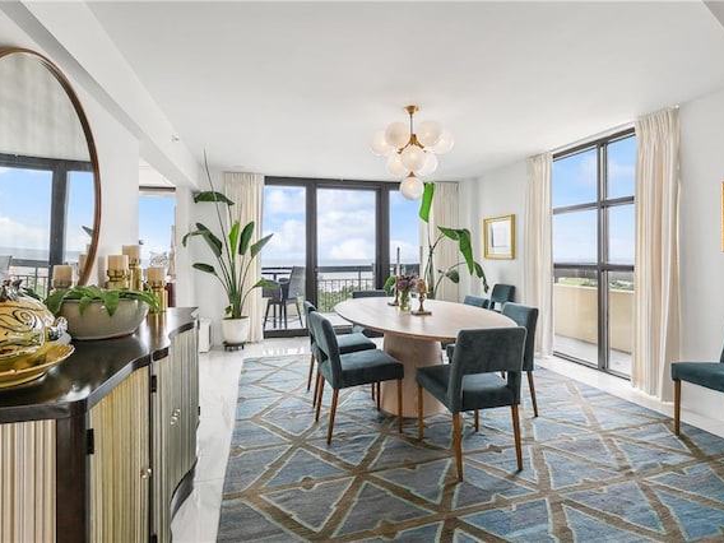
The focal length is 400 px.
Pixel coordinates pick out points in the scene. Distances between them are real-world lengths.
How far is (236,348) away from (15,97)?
4.40 m

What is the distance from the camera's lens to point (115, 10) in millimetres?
2014

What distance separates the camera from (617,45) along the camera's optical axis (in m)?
2.37

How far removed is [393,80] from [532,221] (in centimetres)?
314

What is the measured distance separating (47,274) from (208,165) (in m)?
4.17

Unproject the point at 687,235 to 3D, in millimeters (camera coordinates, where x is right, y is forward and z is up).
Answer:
(2723, 3319, 303)

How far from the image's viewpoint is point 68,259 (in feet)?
5.97

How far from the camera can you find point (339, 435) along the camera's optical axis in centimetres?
288

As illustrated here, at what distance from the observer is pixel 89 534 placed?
1.01 metres

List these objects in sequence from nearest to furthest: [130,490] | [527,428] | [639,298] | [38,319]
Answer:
[38,319] < [130,490] < [527,428] < [639,298]

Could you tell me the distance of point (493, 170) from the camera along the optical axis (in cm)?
599

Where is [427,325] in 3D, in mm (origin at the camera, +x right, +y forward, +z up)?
(458, 2772, -378)

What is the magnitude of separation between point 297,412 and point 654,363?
10.4 feet

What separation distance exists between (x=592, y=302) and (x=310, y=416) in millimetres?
3508

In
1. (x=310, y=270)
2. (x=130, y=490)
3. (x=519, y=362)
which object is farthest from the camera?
(x=310, y=270)

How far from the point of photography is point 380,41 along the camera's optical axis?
7.54ft

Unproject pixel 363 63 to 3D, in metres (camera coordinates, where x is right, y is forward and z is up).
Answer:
(0.01, 2.56, 1.34)

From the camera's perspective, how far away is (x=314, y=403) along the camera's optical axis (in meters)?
3.46

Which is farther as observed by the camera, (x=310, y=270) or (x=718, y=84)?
(x=310, y=270)

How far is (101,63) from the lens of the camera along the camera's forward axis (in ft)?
6.96

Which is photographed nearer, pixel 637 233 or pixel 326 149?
pixel 637 233

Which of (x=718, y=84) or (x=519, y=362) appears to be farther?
(x=718, y=84)

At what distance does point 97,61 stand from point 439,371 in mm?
2649
